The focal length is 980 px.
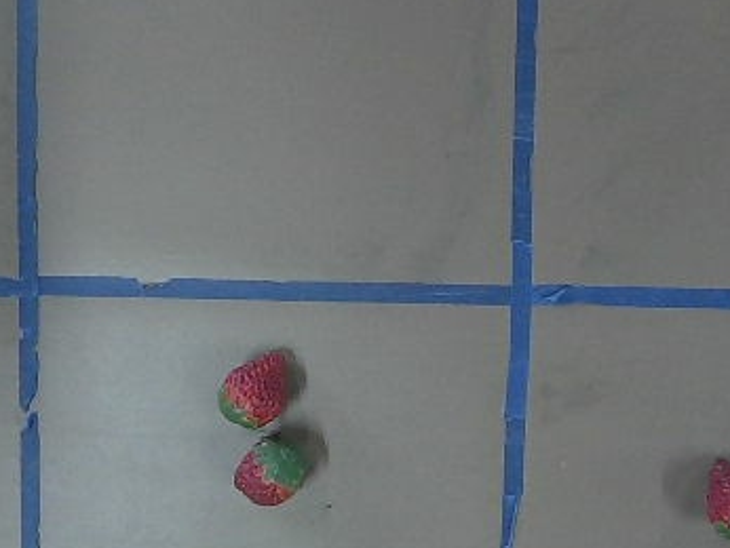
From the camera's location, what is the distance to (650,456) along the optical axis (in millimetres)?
482

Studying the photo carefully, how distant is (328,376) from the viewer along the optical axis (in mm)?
490

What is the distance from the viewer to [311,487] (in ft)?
1.621

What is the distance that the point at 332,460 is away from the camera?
0.493 meters

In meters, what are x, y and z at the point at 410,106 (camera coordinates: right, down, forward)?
(0.022, -0.081, 0.477)

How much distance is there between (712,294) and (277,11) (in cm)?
25.2

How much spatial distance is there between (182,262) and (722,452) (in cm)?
28.5

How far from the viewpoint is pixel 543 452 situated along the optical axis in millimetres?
485

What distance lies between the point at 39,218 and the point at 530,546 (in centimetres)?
29.4

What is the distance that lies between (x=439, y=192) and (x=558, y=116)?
68mm

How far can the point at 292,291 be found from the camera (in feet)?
1.599

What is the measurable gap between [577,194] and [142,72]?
21.9 centimetres

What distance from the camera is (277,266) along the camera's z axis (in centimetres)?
48.7

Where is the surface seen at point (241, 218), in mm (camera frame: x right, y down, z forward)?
(-60, -27, 486)

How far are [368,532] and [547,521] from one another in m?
0.091

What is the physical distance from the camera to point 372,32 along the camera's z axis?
47.5 cm

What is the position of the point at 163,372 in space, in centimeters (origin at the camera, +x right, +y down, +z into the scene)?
(-10.0, 4.9, 49.4)

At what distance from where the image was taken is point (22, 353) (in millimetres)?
497
